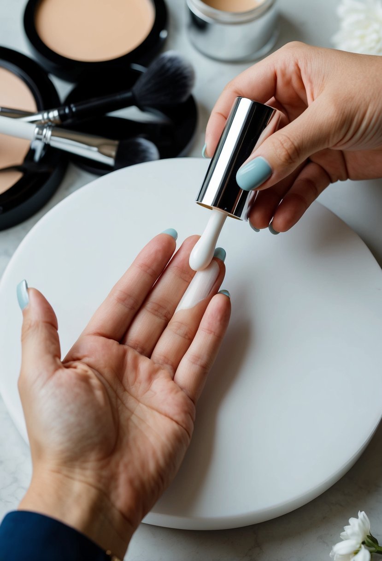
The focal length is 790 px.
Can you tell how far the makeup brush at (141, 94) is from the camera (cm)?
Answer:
49.5 centimetres
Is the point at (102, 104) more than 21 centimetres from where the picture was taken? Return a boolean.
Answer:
true
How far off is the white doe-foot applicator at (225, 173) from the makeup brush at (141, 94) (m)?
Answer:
0.121 metres
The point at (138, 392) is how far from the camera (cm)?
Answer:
40.2 centimetres
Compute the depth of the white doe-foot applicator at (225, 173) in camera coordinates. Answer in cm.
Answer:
40.3 centimetres
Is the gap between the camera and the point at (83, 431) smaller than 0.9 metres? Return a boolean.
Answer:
true
